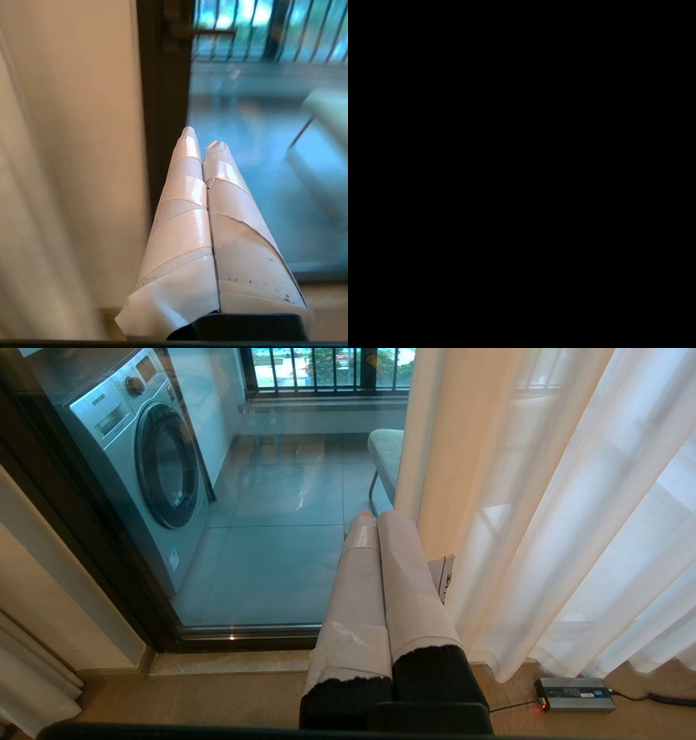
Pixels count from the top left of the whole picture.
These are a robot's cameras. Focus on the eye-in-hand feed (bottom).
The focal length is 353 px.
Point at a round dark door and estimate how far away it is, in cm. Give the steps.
Pixel: (143, 466)
Edge pixels: (137, 470), (195, 462)
Apparent span = sqrt((195 - 137)^2 + (470 - 462)^2) = 59 px
Real span: about 13.9 cm
Depth = focal length * real span / apparent span = 353 * 13.9 / 59 = 83.2 cm
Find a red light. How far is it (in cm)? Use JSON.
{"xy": [544, 707], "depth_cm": 118.2}
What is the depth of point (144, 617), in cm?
114.2
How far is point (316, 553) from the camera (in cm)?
101.0
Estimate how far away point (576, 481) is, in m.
0.702
